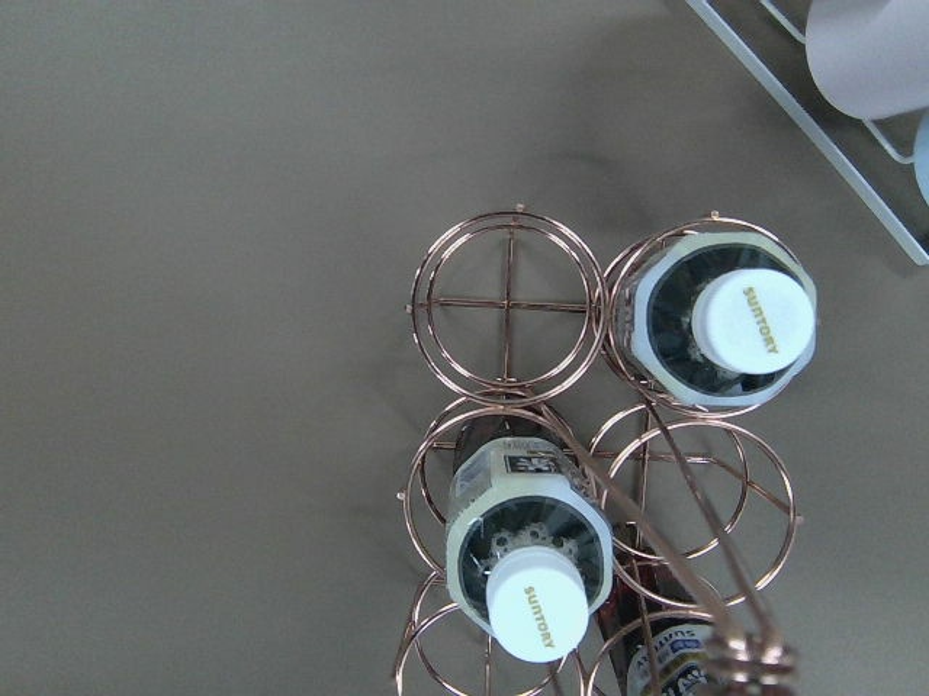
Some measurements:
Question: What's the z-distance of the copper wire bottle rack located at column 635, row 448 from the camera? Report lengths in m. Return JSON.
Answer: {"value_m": 0.413}

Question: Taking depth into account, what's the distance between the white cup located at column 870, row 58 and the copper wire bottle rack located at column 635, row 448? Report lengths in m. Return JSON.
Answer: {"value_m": 0.234}

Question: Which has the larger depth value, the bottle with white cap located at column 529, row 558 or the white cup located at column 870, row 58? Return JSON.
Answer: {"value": "white cup"}

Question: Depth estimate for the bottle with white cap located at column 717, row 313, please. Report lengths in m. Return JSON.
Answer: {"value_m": 0.205}

